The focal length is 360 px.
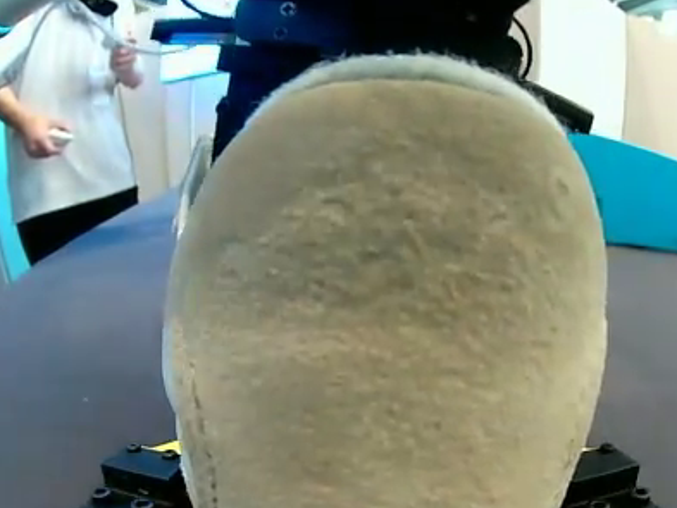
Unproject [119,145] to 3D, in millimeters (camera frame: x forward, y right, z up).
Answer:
(867, -622, 323)

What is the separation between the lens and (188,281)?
0.052m

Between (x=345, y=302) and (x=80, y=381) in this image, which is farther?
(x=80, y=381)

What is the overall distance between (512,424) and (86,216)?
1.006m

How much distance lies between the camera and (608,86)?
1.488 m

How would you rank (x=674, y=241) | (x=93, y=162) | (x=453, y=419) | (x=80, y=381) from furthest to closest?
(x=93, y=162)
(x=674, y=241)
(x=80, y=381)
(x=453, y=419)

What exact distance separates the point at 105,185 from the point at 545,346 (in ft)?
3.425

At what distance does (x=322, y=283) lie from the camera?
0.148 ft

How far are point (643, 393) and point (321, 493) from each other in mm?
201

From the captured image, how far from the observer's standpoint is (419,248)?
4.3 centimetres

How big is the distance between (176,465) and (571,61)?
81.39 inches

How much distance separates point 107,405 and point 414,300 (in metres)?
0.174

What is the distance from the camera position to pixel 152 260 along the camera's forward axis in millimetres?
325

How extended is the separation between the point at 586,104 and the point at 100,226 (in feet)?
6.905

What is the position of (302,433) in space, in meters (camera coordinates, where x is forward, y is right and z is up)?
(0.042, -0.005, -0.023)

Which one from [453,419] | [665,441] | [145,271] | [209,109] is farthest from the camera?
[209,109]

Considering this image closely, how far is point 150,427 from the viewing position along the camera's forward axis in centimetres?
13.4

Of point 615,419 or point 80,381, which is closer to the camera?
point 615,419

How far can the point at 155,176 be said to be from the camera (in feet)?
6.490

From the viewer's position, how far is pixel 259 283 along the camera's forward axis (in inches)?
1.86

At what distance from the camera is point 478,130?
4.3 cm

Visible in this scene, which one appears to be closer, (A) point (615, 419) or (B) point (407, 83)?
(B) point (407, 83)

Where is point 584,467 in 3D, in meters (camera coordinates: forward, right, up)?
(0.056, 0.054, -0.046)
